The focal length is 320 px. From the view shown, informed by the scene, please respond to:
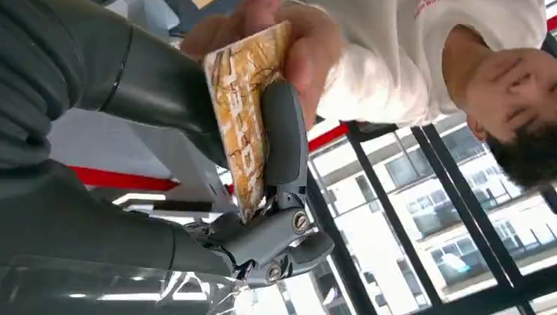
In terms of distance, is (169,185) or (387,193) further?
(387,193)

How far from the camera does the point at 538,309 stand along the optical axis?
2.607 m

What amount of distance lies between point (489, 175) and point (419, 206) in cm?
66.4

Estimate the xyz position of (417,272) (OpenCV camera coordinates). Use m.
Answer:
(1.253, 1.040, 2.901)

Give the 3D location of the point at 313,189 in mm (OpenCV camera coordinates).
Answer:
(365, 337, 3355)

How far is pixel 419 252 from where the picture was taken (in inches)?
115.89

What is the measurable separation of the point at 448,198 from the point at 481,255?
1.803 feet

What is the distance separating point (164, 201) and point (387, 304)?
255.1 cm

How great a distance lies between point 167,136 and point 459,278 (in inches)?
110.61

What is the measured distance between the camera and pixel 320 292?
10.115 feet

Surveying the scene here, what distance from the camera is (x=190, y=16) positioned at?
5.234 feet

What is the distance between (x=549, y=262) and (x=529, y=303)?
1.247ft

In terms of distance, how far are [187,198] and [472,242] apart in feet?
8.916

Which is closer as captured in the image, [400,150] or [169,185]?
[169,185]

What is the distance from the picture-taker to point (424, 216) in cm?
299.1

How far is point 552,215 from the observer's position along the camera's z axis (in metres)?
2.728

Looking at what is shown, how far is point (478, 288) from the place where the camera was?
275.2cm

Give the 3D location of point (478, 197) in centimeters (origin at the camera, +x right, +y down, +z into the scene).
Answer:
(179.4, 36.0, 289.5)

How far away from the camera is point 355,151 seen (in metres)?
3.327

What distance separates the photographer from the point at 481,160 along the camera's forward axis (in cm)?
294.5

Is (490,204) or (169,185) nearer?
(169,185)
